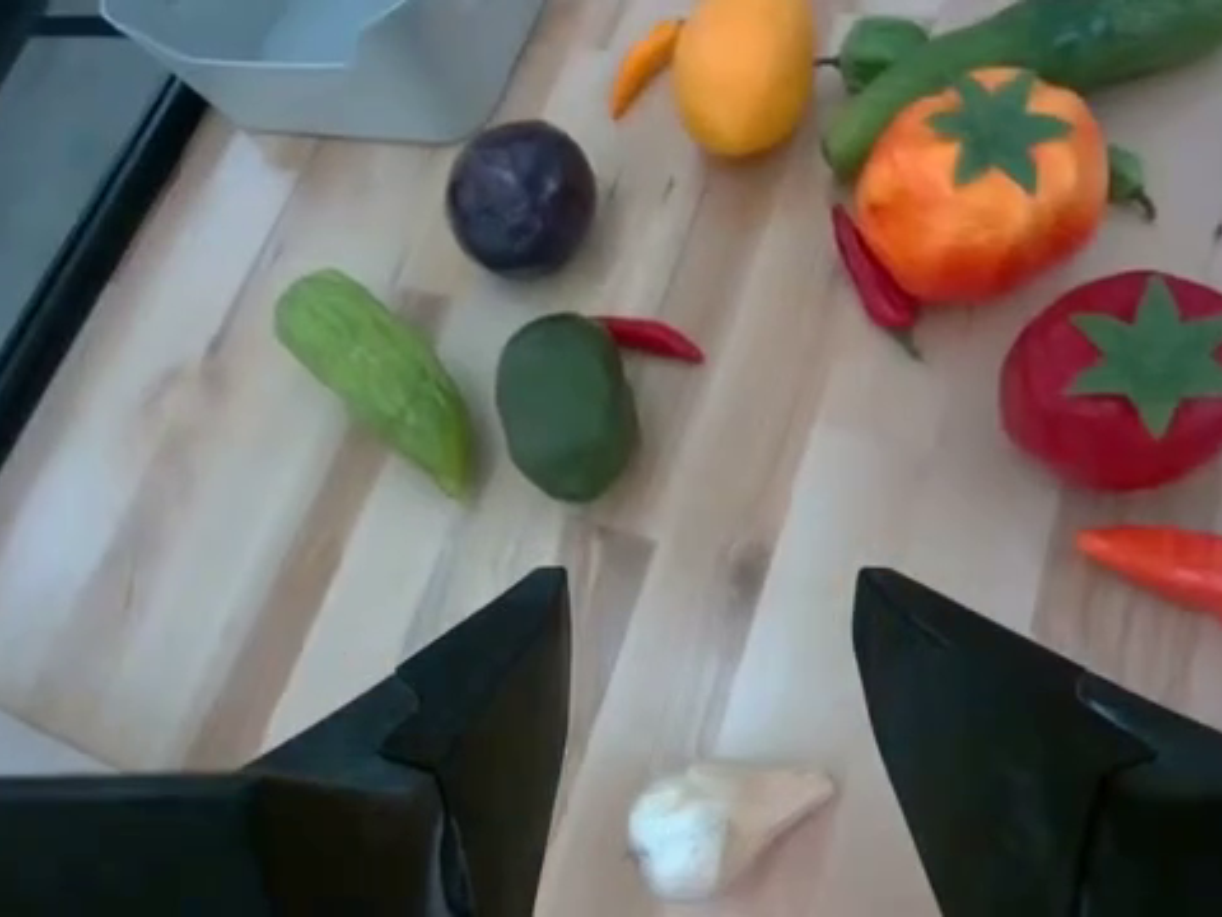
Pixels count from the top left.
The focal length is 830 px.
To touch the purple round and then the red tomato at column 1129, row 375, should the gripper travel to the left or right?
Right.
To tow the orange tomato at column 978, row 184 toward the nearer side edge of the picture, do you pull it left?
No.
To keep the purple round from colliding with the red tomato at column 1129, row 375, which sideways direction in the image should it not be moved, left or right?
Right.
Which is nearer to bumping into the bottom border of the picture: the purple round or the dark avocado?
The dark avocado.
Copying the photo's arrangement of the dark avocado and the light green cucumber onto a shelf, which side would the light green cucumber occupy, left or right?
Left.
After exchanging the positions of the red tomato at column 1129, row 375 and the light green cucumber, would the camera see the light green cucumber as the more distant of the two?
No.
